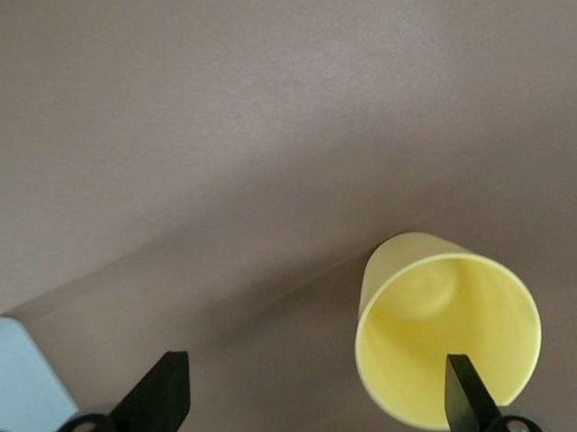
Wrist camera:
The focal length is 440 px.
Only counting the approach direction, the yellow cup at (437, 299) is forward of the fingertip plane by 9 cm.
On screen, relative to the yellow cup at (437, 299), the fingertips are lower.
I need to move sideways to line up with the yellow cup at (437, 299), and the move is 6 cm to the right.
